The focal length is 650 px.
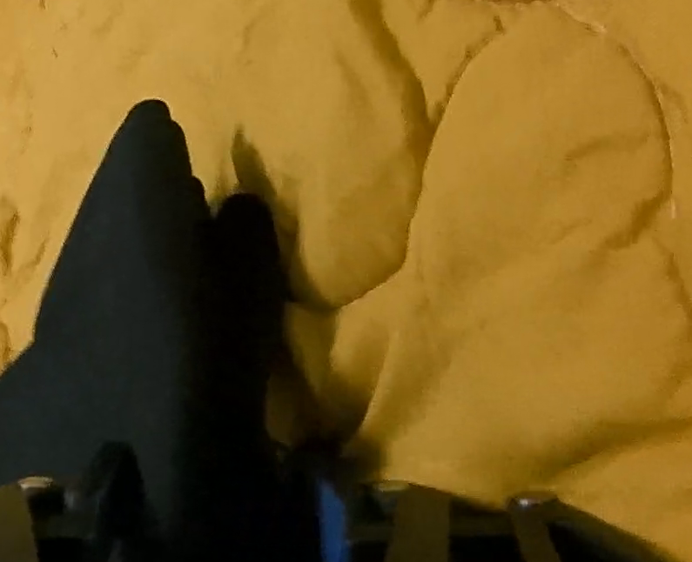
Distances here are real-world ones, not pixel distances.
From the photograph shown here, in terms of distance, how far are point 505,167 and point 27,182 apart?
1.169ft

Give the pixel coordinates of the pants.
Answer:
(145, 308)

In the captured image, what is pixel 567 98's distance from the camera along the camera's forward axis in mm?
106

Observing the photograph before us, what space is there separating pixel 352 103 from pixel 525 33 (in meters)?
0.046

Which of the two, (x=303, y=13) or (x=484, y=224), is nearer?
(x=484, y=224)

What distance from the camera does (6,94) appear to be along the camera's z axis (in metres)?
0.643

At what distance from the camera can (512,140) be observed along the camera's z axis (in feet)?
0.370

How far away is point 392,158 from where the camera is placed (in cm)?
13.6

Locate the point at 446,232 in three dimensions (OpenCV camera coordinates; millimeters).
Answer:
(19, -9, 120)

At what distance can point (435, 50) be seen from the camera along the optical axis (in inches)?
5.33

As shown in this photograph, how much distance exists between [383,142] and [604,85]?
5.2 cm

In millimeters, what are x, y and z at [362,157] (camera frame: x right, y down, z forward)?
(4, -27, 142)

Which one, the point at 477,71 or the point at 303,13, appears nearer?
the point at 477,71

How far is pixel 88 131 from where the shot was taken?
297mm

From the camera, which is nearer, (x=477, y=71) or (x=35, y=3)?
(x=477, y=71)

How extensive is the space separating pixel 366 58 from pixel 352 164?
2.6 centimetres

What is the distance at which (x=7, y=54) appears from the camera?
75.6 cm

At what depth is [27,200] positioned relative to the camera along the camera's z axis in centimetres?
36.5
